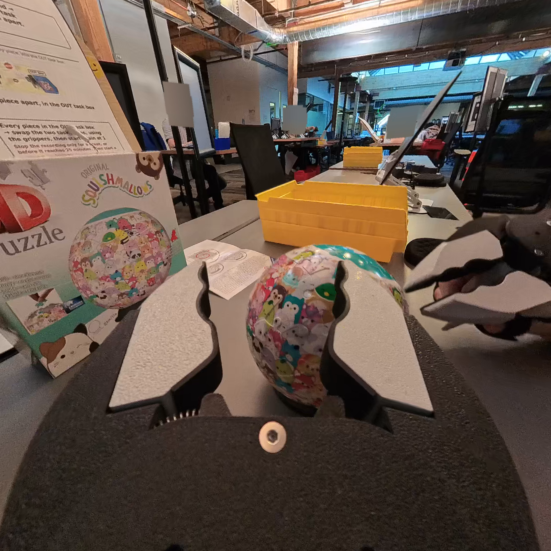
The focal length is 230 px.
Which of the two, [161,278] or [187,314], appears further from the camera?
[161,278]

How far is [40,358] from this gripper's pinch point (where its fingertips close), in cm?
24.4

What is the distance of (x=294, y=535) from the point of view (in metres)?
0.04

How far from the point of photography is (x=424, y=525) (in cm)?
3.9

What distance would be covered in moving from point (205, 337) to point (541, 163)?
223.4 cm

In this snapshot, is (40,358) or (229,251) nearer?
(40,358)

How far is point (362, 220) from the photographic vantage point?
1.319ft

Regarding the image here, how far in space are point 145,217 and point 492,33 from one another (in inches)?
269.41

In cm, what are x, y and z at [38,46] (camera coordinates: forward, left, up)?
(27.5, 28.2, 27.2)

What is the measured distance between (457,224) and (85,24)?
326.9 centimetres

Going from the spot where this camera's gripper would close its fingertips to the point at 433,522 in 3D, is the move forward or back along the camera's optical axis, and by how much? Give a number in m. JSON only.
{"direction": "back", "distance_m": 0.105}

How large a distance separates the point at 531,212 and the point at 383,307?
223.8 cm

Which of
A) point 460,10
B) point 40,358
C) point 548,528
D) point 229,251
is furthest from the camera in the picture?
point 460,10

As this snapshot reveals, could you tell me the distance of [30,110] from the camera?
0.865 ft

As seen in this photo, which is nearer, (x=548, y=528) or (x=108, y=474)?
(x=108, y=474)

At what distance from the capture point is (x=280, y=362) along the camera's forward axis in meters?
0.15

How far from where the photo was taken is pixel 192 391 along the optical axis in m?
0.07

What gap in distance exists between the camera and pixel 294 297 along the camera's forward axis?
145 millimetres

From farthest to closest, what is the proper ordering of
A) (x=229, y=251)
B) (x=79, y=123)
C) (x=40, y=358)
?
1. (x=229, y=251)
2. (x=79, y=123)
3. (x=40, y=358)

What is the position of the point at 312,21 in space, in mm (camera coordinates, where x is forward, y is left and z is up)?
(4621, -749, 5068)

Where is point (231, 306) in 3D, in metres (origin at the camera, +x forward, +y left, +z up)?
(0.325, 0.062, -0.044)

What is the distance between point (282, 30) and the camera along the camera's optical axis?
16.091 feet

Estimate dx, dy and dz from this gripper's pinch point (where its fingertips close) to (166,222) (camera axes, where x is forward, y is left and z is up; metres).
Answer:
(0.163, 0.144, 0.062)

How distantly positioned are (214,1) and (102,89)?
501.7 cm

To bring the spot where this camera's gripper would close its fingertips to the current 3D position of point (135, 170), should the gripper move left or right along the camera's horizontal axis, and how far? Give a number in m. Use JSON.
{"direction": "left", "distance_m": 0.154}

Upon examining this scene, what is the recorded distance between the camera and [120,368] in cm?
6.7

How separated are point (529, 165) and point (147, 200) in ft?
7.10
